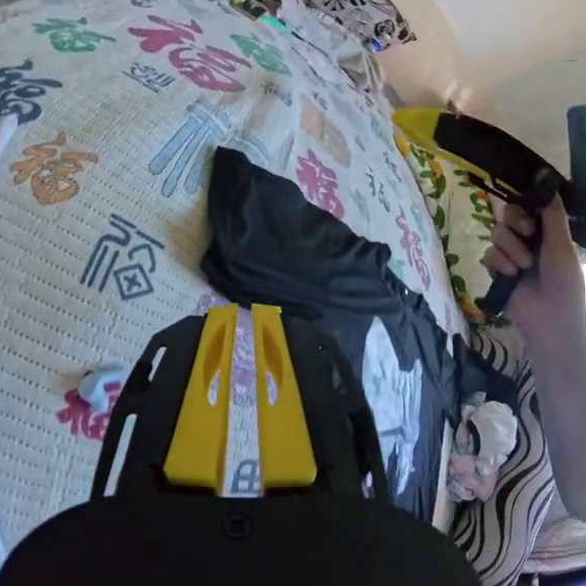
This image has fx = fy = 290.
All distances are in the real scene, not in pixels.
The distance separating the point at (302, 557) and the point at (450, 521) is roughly 107 cm.
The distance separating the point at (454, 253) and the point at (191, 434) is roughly 128 cm.
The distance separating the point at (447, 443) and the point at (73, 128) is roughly 101 cm.
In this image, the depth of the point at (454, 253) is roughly 112 cm.
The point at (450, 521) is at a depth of 68 cm.
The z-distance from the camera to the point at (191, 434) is 7 cm.
